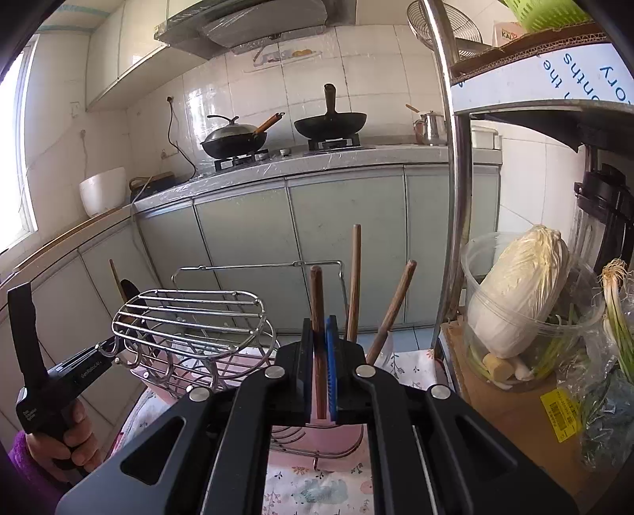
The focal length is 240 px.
1. Depth reading at the metal shelf pole at [452, 158]? I need it in centimeters. Round it.
around 29cm
2. What depth would a depth sensor at the camera report for the spot at [223, 186]? I need it in centimeters. Round it.
around 80cm
3. Now determine: the pink holder at [345, 433] or the spot at [405, 240], which is farther from the camera?
the spot at [405, 240]
4. Looking at this photo, what's the depth of the spot at [439, 344]? I need it in centimeters. Round it.
around 39cm
5. dist the pink holder at [345, 433] to the metal shelf pole at [452, 158]? I need it in centimeters. Round it.
around 36cm
6. I'd like to know which is nearer the camera: the spot at [369, 236] or the spot at [207, 128].
the spot at [369, 236]
